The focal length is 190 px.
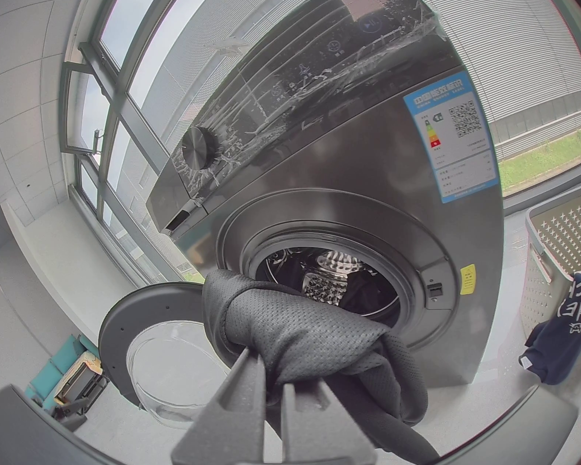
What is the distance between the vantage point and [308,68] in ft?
0.460

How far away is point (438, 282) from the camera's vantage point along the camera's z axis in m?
0.224

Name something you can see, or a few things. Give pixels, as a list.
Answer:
- blue cloth [565,331]
- laundry basket [559,246]

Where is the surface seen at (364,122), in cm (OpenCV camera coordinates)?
(7.0, -10.0, 15.7)

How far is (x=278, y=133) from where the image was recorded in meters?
0.186

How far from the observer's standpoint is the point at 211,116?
205 millimetres

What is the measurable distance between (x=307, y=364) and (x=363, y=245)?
20.1 centimetres

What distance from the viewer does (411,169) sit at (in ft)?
0.543

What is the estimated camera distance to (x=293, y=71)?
146 mm

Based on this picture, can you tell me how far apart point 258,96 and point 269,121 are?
31 millimetres

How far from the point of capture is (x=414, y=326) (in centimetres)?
28.7

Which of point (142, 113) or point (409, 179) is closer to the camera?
point (409, 179)

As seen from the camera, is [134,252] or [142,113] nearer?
[142,113]

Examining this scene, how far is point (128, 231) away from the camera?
2061mm

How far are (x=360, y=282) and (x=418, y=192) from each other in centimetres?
33.3

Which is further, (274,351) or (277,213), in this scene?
(277,213)

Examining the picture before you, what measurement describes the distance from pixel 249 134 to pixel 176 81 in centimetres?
133.0

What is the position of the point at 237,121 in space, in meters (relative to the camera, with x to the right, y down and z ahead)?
(-0.057, -0.127, 0.193)
